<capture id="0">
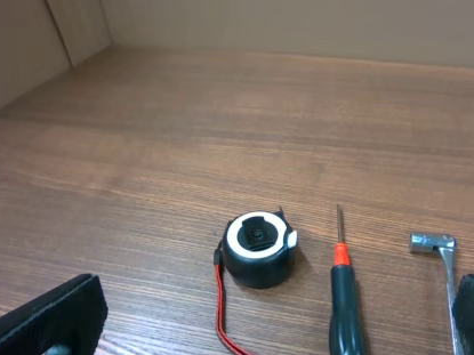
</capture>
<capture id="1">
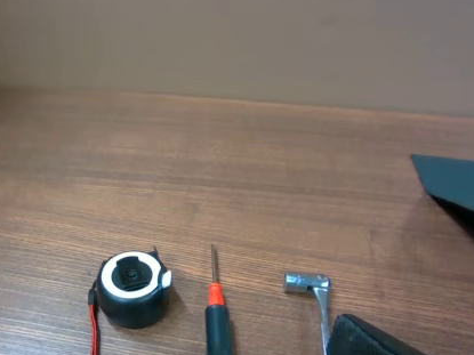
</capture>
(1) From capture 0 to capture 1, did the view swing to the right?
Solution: yes
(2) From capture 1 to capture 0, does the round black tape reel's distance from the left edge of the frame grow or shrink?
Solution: grow
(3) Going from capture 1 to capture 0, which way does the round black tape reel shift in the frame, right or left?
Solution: right
